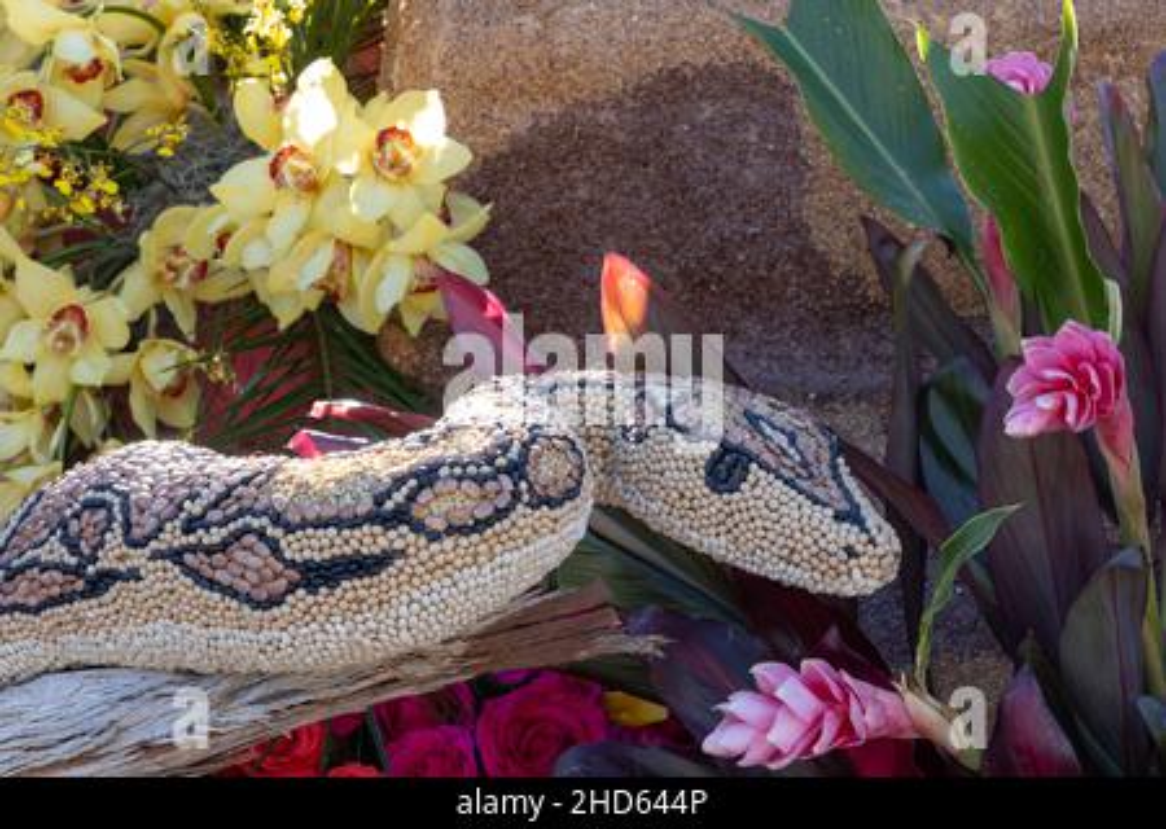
Which of the yellow orchid at pixel (402, 156) or the snake head is the shorter distance from the camera?
Answer:
The snake head.
Exceeds 0.71 ft in width: the yellow orchid at pixel (402, 156)? True or false?
Answer:
False.
What's the grasp width for the snake head in feet?
Answer:
0.3 ft.
